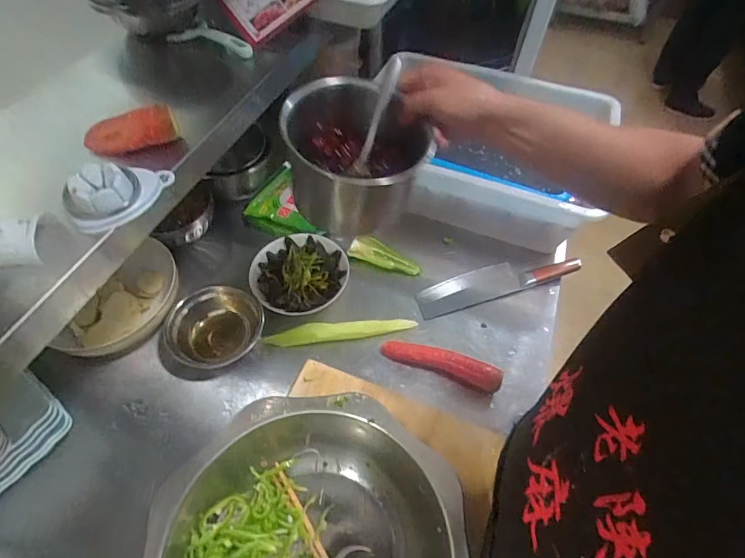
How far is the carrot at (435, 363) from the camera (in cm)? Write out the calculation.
Edges: (384, 342), (501, 384)
Real size ≈ 19.8 cm
Size in pixels = √((501 − 384)² + (384 − 342)²) = 124 px
Focal length ≈ 430 px
Depth = focal length × real size ÷ size in pixels = 430 × 19.8 ÷ 124 = 68.7 cm
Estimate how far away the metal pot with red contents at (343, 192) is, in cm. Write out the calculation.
Edges: (352, 76), (352, 239)
Real size ≈ 17.9 cm
Size in pixels = 239 − 76 = 163 px
Depth = focal length × real size ÷ size in pixels = 430 × 17.9 ÷ 163 = 47.2 cm
